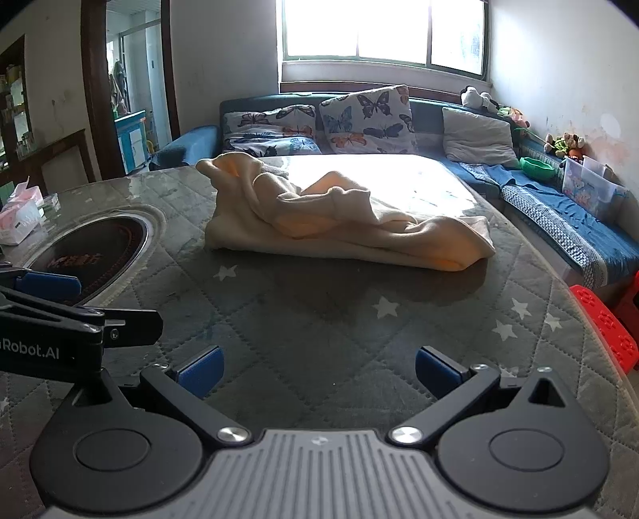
> Estimate how far from the lens the spot at (63, 243) is.
[a] 10cm [b] 34cm [c] 62cm [d] 18cm
b
> Depth to the spot at (414, 56), please.
[a] 153cm [b] 108cm [c] 216cm [d] 77cm
c
> Judging from the image, how far is the spot at (275, 355) from the spot at (437, 79)?
[a] 142cm [b] 1340cm [c] 299cm [d] 633cm
c
> Distance of the spot at (414, 56) relative to the spot at (476, 118)?
[a] 57cm [b] 210cm [c] 109cm
c
> Tell me how far into the scene the spot at (476, 118) sits, measured from the camera.
[a] 262cm [b] 404cm [c] 170cm
c
> The spot at (116, 169) and the spot at (275, 355): which is further from the camera?
[a] the spot at (275, 355) [b] the spot at (116, 169)
b
